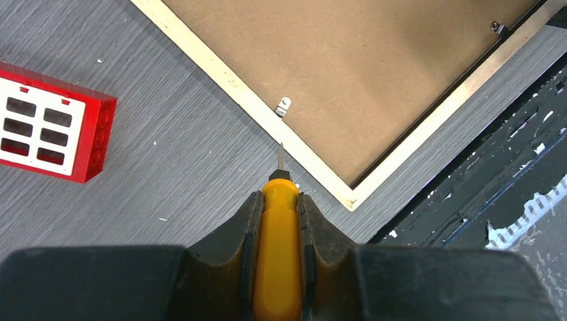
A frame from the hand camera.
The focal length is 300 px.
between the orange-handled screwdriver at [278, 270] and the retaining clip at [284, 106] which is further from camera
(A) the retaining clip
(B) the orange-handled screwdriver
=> (A) the retaining clip
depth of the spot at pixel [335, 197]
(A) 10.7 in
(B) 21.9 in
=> (A) 10.7 in
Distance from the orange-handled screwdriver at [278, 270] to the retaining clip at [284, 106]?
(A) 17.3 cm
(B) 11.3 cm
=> (A) 17.3 cm
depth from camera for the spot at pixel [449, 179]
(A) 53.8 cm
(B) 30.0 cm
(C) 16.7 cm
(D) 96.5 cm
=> (B) 30.0 cm
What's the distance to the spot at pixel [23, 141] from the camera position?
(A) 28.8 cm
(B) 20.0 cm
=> (B) 20.0 cm
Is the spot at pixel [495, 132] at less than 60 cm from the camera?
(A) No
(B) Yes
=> (B) Yes
